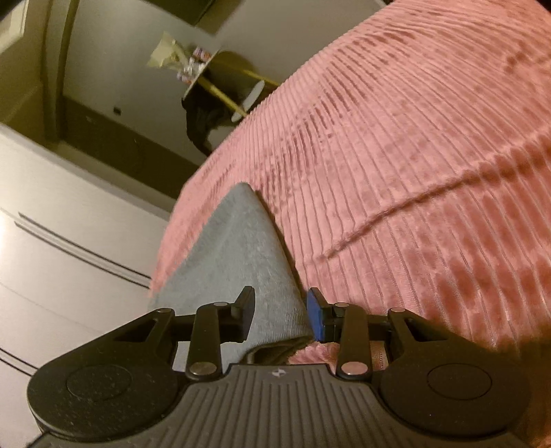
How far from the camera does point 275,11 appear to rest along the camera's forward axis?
1281mm

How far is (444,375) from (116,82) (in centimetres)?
285.5

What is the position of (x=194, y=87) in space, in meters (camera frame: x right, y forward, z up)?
(-0.652, 1.684, 1.132)

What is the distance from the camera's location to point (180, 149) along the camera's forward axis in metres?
2.66

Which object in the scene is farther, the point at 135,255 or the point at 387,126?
the point at 135,255

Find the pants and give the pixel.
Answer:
(238, 248)

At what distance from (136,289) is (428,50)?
1.69 m

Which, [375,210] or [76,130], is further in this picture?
[76,130]

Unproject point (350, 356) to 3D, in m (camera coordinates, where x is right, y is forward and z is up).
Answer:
(0.019, 0.063, -0.033)

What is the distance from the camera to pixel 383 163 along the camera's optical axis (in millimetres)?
203

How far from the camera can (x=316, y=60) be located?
0.40 metres

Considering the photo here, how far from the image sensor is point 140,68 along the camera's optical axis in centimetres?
170.5

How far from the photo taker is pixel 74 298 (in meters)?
1.15

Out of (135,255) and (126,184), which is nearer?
(135,255)

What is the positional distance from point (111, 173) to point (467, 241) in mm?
3768

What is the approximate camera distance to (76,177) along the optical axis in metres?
1.33

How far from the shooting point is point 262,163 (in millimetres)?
404

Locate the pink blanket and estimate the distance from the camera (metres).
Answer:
(413,172), 0.174 metres

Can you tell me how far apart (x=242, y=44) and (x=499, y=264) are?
207.2 centimetres
